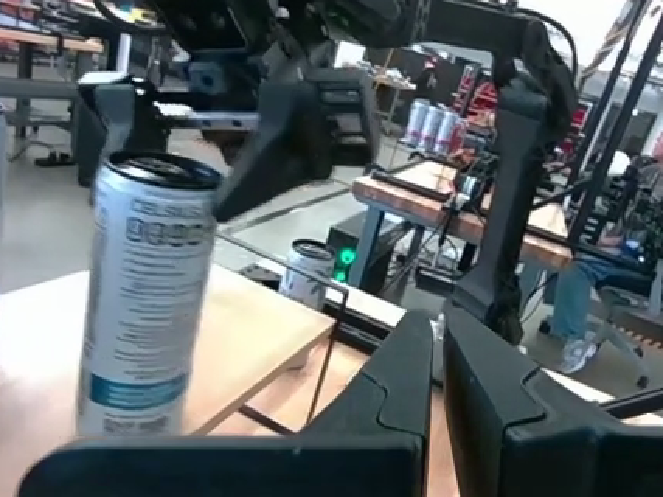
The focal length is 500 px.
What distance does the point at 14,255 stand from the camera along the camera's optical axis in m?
2.389

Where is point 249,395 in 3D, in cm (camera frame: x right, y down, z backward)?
(-5.7, 10.5, -36.9)

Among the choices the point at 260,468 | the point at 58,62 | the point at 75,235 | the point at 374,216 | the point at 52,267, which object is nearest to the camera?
the point at 260,468

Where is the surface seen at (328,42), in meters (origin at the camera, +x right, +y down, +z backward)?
(-0.001, -0.157, -0.385)

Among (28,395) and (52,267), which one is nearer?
(28,395)

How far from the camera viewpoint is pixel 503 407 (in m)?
0.063

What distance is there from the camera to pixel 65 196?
10.295 feet

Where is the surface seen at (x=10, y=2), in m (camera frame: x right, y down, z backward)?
(-1.816, -1.404, -3.060)

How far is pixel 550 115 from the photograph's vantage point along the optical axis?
0.512m

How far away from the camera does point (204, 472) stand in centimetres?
3.7

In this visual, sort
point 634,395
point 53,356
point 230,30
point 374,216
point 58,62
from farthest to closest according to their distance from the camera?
point 58,62 → point 374,216 → point 634,395 → point 53,356 → point 230,30

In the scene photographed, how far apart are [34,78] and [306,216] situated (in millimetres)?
2031

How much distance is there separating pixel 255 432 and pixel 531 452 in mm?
519

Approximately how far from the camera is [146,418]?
0.285 metres

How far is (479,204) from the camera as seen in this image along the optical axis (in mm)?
1772

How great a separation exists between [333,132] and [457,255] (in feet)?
8.601

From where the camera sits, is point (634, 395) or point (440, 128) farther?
point (440, 128)

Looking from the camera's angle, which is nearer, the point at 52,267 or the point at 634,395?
the point at 634,395

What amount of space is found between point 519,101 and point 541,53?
56 mm

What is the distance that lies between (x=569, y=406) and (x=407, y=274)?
2745 millimetres

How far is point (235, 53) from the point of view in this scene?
11.84 inches

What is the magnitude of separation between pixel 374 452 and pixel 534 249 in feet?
5.772

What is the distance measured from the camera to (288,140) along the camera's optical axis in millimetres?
274
